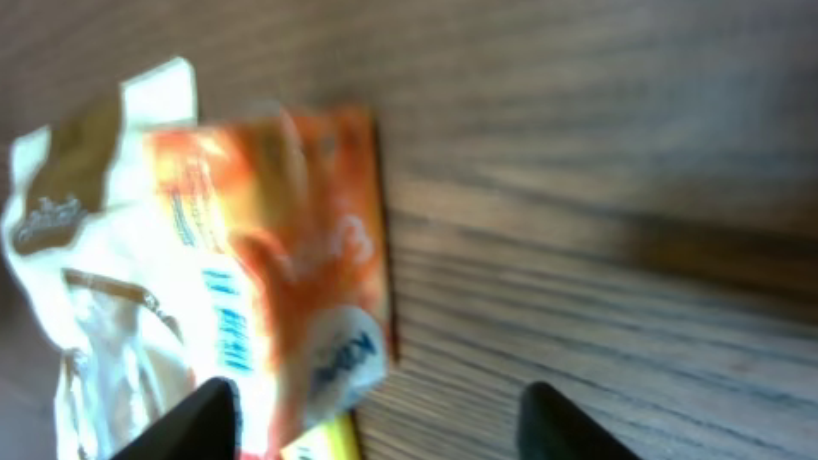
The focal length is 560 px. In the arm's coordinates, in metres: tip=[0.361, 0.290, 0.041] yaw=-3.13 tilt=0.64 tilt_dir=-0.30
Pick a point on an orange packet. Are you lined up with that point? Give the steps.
Orange packet: pixel (290, 284)
Where the gripper would land if lowered straight down: (502, 309)
Gap right in the image ≈ -0.033 m
Gap up in the image ≈ 0.010 m
Image right, in the arm's axes = (cos(yaw), sin(yaw)) = (cos(-3.13), sin(-3.13)) = (-1.000, -0.012)
Image up, in the arm's axes = (-sin(yaw), cos(yaw)) = (0.012, -1.000)
Move = gap right × image right + gap up × image up = -0.033 × (-1.000, -0.012) + 0.010 × (0.012, -1.000) = (0.033, -0.010) m
Target = tip + move = (0.361, 0.290) + (0.033, -0.010) = (0.394, 0.280) m
Length of the move = √(0.033² + (-0.010)²) = 0.034 m
Lined up (within 0.02 m)? 0.034 ≥ 0.02, so no
